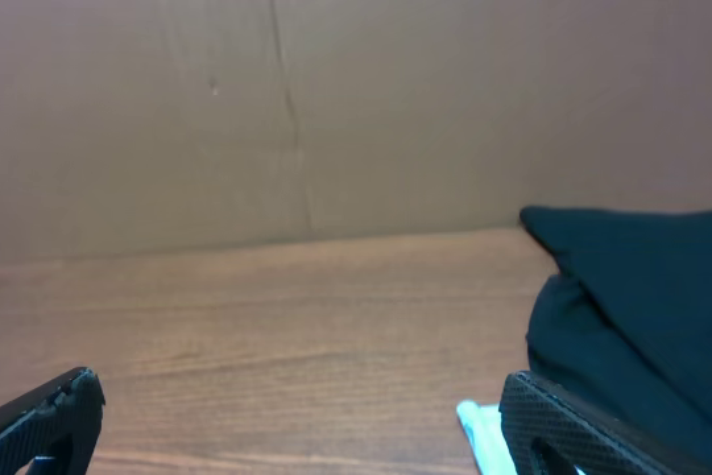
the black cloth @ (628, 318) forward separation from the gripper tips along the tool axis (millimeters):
244
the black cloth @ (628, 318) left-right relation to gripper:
right
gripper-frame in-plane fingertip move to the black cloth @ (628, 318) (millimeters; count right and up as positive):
(290, -153)
